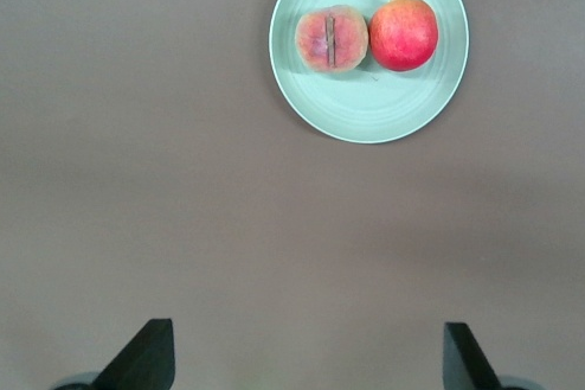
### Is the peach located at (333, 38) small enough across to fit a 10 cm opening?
yes

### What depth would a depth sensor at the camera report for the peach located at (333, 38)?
Somewhere near 47.2 cm.

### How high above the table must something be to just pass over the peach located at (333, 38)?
Its top is 7.3 cm up.

